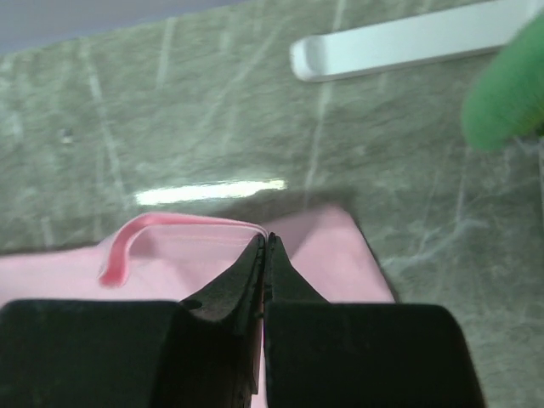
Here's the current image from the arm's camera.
Prompt: Is pixel (157, 166) further back in the scene than pixel (426, 144)? Write 1 for yes and 0 for no.
Response: 1

Prompt: what depth is pixel (209, 168) at
Measure in metres. Leave out the unit.
Response: 0.293

Prompt: For the log: distance between pixel (184, 186) and pixel (257, 90), in metres? Leave out the unit.
Response: 0.106

Prompt: Estimate how far from the lens pixel (70, 89) is. Measure in metres. Leave out the unit.
Response: 0.317

